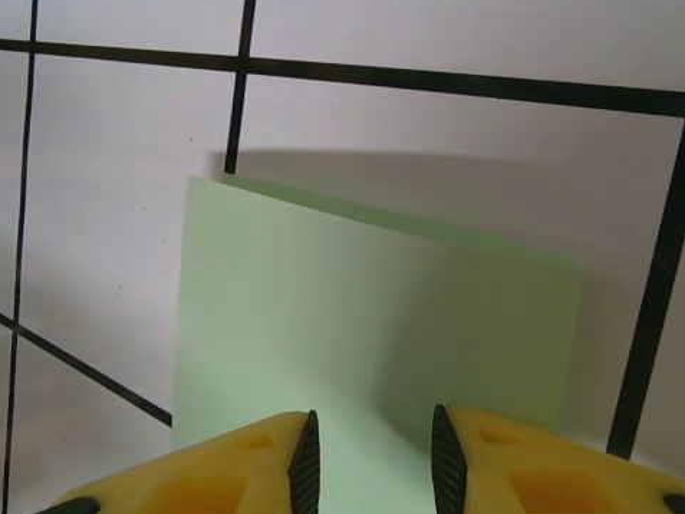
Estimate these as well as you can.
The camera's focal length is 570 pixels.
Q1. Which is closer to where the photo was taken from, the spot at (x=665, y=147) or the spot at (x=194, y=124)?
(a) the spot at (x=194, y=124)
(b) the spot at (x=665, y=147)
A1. (b) the spot at (x=665, y=147)

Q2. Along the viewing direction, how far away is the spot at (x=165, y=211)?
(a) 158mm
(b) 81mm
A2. (a) 158mm

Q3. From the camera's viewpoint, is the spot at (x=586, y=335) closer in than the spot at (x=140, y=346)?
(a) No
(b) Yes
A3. (b) Yes

